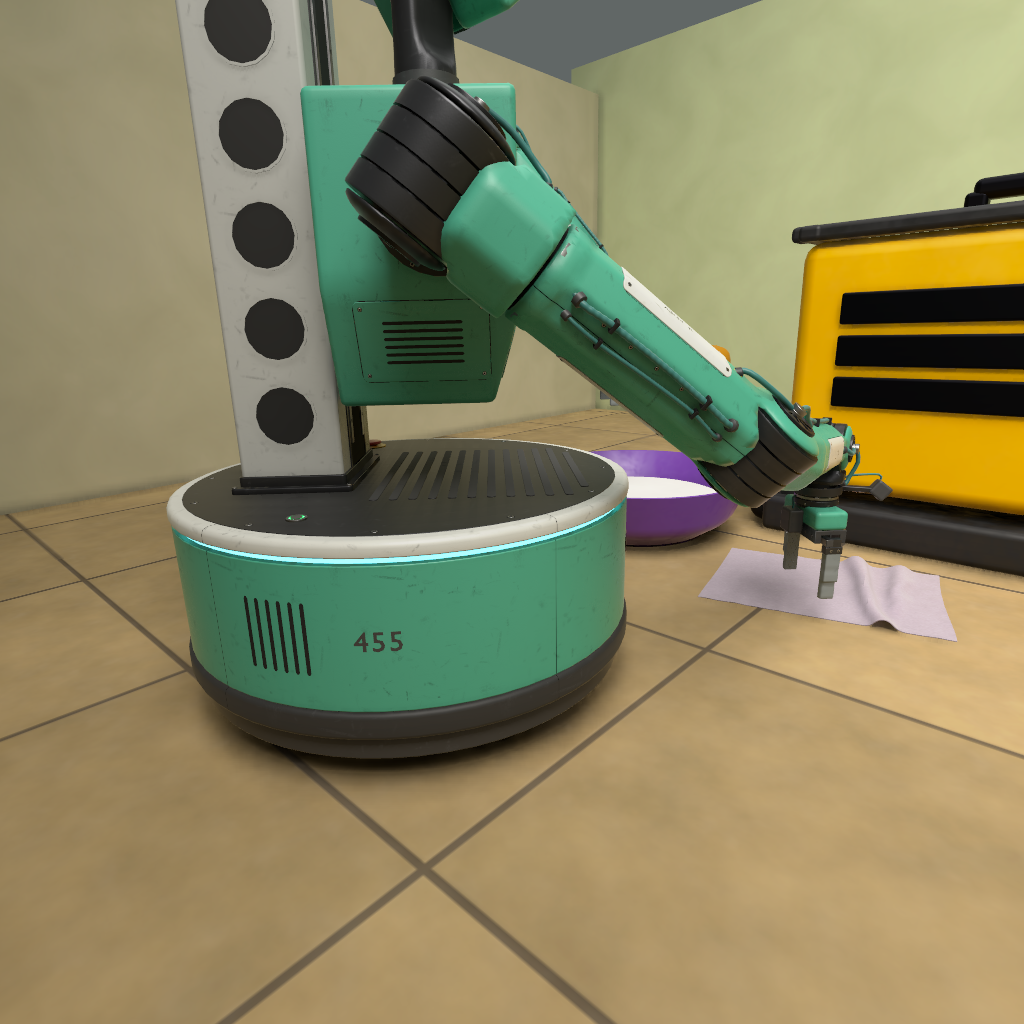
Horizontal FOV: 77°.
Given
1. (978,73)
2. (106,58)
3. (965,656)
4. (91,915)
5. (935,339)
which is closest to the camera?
(91,915)

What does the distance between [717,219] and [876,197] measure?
2.147ft

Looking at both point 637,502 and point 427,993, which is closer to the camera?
point 427,993

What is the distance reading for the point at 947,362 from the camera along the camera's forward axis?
1156mm

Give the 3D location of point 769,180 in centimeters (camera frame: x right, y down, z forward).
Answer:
(109.7, -141.2, 273.1)

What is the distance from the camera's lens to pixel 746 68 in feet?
8.849

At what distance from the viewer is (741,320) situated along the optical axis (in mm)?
2942

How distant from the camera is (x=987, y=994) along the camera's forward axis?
1.456ft

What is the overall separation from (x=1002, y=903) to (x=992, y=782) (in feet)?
0.545

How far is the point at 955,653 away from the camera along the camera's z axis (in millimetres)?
892

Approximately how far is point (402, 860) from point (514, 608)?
24.5cm

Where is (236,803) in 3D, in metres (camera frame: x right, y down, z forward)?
(-0.277, 0.293, 0.644)

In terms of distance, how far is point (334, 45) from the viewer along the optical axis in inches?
30.68

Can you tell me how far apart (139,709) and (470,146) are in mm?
760

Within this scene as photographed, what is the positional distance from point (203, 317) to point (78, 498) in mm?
661

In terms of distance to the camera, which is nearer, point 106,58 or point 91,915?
point 91,915

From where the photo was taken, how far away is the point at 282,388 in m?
0.731

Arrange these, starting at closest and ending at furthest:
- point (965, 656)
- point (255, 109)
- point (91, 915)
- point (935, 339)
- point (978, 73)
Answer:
point (91, 915), point (255, 109), point (965, 656), point (935, 339), point (978, 73)

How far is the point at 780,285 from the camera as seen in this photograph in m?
2.793

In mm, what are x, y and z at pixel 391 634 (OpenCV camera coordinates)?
(-113, 115, 603)

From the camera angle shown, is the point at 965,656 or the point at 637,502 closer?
the point at 965,656

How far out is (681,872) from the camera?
549 mm

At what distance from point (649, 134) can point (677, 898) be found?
3330 mm
